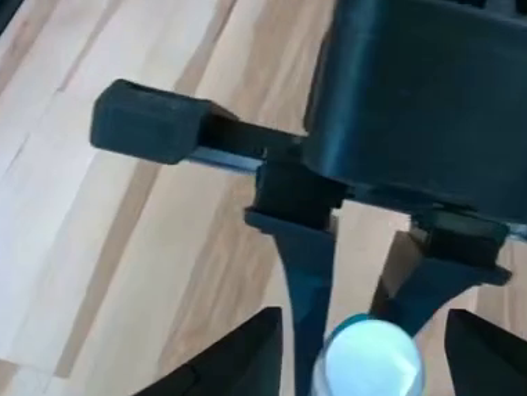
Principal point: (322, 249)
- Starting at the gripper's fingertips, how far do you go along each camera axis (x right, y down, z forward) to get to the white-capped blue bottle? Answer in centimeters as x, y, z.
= (0.0, 0.7, -1.2)
